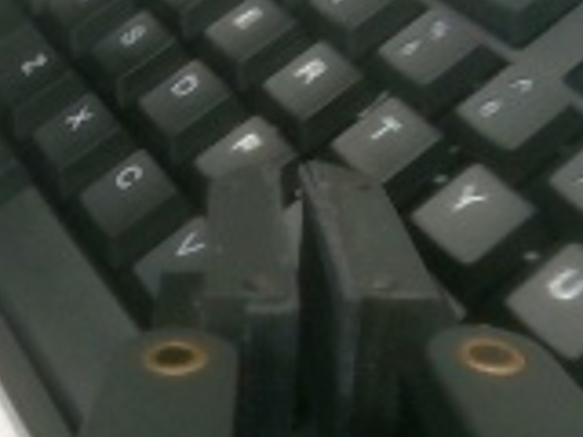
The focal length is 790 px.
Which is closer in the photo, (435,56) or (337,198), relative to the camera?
(337,198)

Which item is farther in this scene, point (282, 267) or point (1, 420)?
point (1, 420)

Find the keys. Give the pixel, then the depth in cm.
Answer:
(395, 129), 13.2 cm

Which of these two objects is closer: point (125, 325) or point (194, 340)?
point (194, 340)

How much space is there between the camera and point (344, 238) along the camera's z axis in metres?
0.084

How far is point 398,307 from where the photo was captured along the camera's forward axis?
0.245ft

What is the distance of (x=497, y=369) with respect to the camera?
0.230 ft

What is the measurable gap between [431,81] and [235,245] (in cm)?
6.5

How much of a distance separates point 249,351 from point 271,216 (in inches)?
0.80

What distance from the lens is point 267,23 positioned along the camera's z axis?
148 millimetres

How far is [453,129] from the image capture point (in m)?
0.132

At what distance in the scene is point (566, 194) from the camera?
121mm

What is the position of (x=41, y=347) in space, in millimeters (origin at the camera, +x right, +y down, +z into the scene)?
(-40, 21, 125)

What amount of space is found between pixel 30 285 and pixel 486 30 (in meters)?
0.092

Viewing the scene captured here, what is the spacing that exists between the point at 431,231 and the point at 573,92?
0.035 meters

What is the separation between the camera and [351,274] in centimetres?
7.7

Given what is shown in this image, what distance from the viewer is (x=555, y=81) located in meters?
0.135

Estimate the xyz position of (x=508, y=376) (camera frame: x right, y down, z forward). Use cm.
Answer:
(1.8, 1.3, 6.9)
